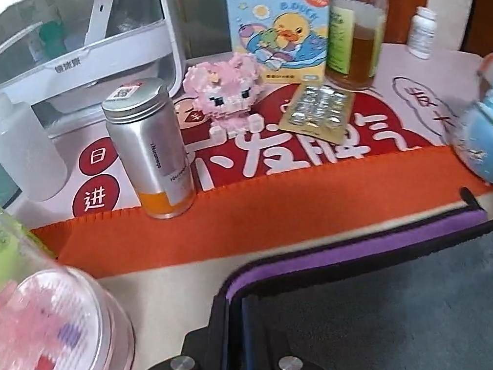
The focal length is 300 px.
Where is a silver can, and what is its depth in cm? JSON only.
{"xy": [152, 147], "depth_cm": 20.3}
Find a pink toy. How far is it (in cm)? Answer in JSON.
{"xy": [225, 89], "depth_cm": 26.9}
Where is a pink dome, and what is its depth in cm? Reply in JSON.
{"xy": [26, 304], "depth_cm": 12.8}
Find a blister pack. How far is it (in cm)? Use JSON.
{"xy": [318, 113], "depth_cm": 31.8}
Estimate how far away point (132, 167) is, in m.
0.217
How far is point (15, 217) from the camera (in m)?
0.291
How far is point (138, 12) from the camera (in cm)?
25.8
